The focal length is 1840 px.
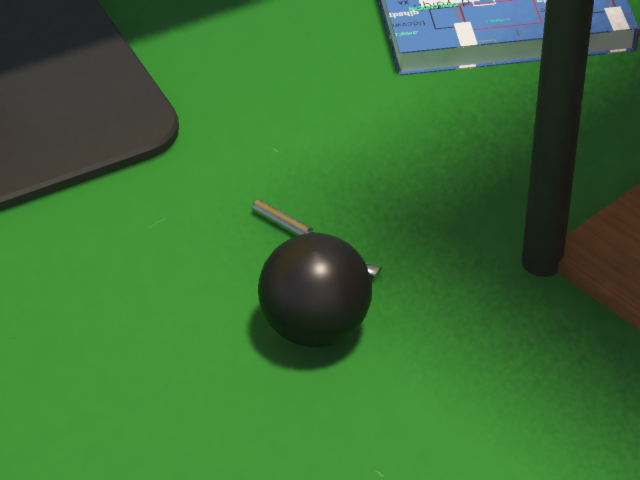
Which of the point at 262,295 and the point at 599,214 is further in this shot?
the point at 599,214

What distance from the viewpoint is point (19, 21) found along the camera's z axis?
109.7 centimetres

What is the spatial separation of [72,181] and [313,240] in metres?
0.173

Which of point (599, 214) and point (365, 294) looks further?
point (599, 214)

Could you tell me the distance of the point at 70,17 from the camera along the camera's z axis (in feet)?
3.606

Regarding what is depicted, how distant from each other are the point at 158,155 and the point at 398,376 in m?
0.208

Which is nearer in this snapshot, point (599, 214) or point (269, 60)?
point (599, 214)

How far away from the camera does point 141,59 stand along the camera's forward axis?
1.086 m

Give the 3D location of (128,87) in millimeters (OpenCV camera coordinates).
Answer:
(-110, -87, 1053)

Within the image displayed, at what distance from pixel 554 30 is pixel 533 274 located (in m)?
0.160

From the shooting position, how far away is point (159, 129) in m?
1.027

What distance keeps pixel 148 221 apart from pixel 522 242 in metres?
0.200

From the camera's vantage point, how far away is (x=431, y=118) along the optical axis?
1.046 meters

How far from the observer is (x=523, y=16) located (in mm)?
1083

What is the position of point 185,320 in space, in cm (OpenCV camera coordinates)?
(-6.9, 4.1, 93.8)

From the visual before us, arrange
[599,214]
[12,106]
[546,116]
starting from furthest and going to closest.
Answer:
[12,106]
[599,214]
[546,116]

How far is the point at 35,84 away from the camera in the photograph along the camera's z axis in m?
1.056

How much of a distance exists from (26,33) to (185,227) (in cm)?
18.5

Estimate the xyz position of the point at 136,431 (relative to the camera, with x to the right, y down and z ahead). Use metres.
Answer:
(-0.088, 0.092, 0.887)

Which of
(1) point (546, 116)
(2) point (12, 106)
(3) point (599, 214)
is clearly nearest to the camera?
(1) point (546, 116)

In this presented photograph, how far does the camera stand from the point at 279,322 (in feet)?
2.943

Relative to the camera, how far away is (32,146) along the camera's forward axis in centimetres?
101.8

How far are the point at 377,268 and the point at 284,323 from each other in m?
0.080
